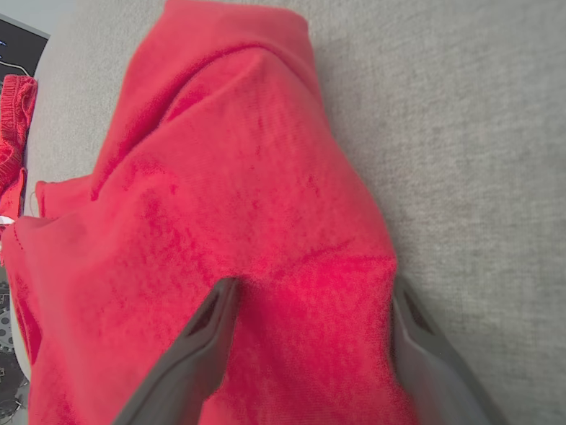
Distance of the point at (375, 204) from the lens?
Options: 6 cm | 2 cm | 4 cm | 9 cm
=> 9 cm
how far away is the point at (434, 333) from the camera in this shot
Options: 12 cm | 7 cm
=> 7 cm
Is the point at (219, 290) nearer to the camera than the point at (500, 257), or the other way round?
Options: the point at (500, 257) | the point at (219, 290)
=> the point at (500, 257)
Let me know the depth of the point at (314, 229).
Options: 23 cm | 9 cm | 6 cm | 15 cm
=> 9 cm
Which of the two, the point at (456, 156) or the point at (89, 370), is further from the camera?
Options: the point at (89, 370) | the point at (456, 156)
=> the point at (89, 370)
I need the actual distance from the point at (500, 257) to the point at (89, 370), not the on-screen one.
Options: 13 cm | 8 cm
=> 13 cm
